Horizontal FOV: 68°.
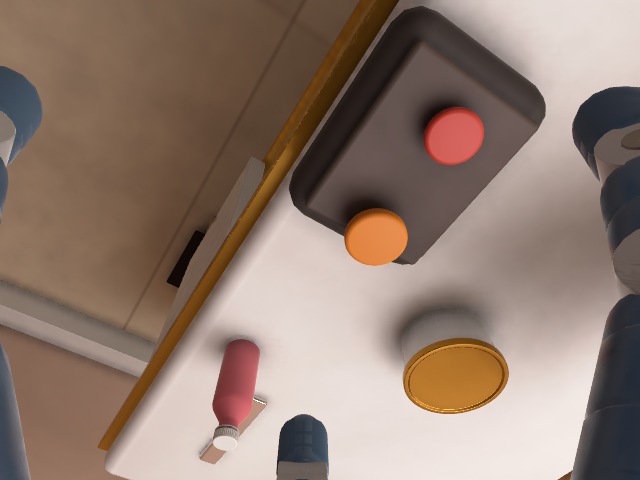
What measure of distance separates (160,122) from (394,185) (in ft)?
3.16

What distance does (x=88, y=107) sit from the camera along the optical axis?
3.868 ft

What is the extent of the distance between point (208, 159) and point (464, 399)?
0.93 meters

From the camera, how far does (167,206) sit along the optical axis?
1.33 meters

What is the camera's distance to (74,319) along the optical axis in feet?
4.96

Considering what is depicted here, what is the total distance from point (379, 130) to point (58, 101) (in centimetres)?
109.1

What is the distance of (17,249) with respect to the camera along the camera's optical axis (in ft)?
4.63

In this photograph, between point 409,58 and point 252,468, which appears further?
point 252,468

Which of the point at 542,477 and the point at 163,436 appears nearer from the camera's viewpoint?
the point at 163,436

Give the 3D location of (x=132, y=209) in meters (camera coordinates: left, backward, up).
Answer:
(0.528, -1.336, 0.086)

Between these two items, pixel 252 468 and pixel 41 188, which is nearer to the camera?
pixel 252 468

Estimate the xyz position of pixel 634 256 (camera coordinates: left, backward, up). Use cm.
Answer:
(-4.7, -7.1, -0.2)

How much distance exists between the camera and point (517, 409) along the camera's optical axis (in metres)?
0.66

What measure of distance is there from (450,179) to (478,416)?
42.0 centimetres

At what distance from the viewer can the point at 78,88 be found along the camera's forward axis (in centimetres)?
115.4

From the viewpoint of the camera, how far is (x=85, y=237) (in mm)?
1388

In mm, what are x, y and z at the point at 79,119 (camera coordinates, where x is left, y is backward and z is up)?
(606, -1196, 304)

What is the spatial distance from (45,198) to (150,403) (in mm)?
913

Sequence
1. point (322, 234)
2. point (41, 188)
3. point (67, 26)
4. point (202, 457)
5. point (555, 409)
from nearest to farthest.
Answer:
point (322, 234), point (555, 409), point (202, 457), point (67, 26), point (41, 188)

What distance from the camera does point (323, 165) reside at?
0.40m

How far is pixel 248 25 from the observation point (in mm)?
1075

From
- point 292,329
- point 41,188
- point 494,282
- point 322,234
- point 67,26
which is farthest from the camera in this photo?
point 41,188

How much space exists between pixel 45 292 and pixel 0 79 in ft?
5.33
